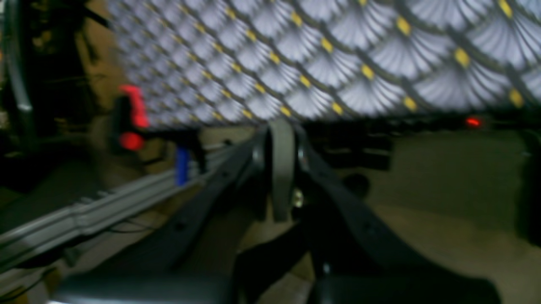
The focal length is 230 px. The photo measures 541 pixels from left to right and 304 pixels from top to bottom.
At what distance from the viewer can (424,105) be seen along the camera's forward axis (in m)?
0.109

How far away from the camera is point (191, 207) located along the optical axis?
0.072 m

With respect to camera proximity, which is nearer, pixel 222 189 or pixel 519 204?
pixel 222 189

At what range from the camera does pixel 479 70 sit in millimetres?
93

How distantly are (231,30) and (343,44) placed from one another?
0.300 feet

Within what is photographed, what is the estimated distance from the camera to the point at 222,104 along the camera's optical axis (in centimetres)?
20.4

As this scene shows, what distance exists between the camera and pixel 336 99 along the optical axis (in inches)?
5.42

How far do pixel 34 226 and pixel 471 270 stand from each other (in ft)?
4.088

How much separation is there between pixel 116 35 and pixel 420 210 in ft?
3.328

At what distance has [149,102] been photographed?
28.8 cm

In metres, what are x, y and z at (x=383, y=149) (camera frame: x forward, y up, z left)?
(0.835, 0.019, -0.395)

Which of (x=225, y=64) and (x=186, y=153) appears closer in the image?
(x=225, y=64)

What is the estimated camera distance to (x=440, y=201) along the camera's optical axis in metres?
0.811

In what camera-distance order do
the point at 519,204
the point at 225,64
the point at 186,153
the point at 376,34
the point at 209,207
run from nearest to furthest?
the point at 209,207 < the point at 376,34 < the point at 225,64 < the point at 186,153 < the point at 519,204

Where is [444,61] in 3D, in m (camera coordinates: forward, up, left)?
(0.100, 0.041, -0.074)

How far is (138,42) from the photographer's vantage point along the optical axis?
0.267m

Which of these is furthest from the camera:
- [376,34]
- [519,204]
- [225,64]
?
[519,204]

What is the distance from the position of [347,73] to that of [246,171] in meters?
0.083

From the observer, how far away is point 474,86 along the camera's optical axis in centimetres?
9.5

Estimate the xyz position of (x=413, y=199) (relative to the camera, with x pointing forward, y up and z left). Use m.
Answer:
(0.869, -0.171, -0.528)

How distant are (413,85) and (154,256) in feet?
0.410

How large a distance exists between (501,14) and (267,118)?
13.3cm

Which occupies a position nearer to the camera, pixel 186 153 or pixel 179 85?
pixel 179 85
